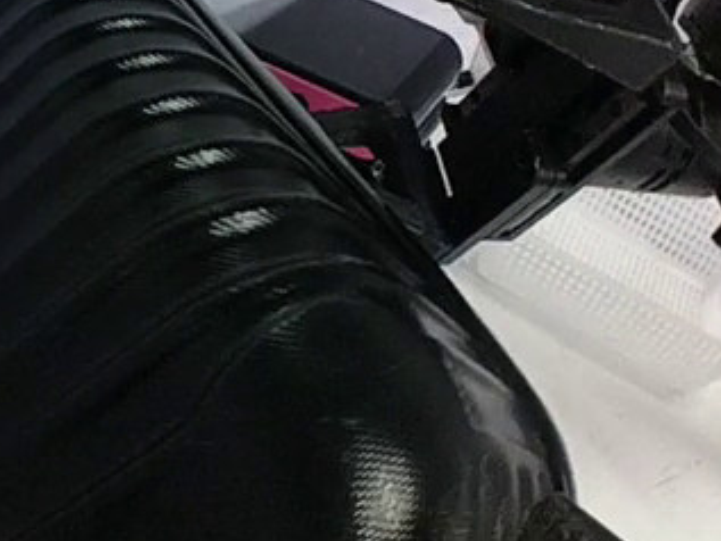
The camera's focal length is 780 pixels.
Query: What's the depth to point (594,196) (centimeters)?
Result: around 93.5 cm
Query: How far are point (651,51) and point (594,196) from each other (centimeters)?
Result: around 75.5 cm
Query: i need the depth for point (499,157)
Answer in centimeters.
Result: around 28.5 cm
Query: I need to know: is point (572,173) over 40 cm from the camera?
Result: no
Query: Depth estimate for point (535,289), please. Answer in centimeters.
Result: around 78.0 cm
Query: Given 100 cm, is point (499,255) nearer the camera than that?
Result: yes
